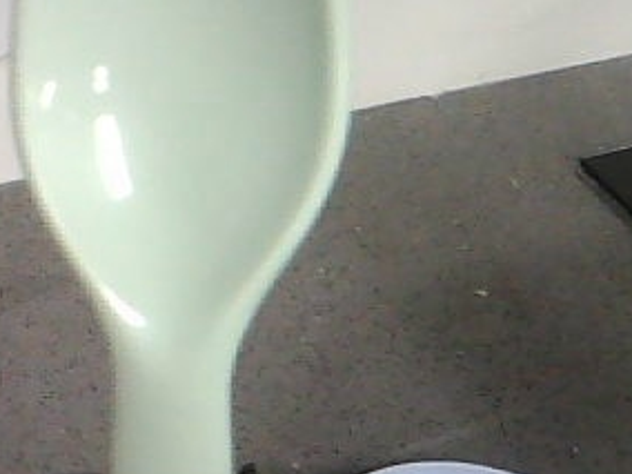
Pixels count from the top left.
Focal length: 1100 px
pixel <363, 72>/pixel <323, 406> farther from lens ... pixel <363, 72>
pixel <147, 105> depth estimate (cm) ... 13.2
range to pixel <212, 107> (cm) ... 13.3
distant one of pixel <430, 308>, pixel <41, 145> ... pixel <430, 308>
estimated depth of pixel <237, 381> (cm) ... 63.6
